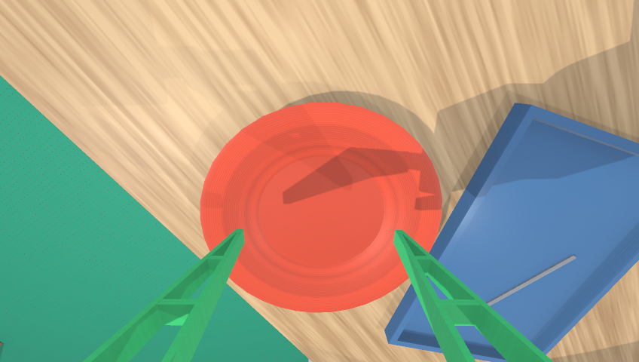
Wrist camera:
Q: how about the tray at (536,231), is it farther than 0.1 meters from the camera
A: Yes.
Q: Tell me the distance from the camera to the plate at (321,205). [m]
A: Roughly 0.175 meters from the viewpoint.
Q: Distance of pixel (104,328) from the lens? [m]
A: The camera is 1.195 meters from pixel (104,328).
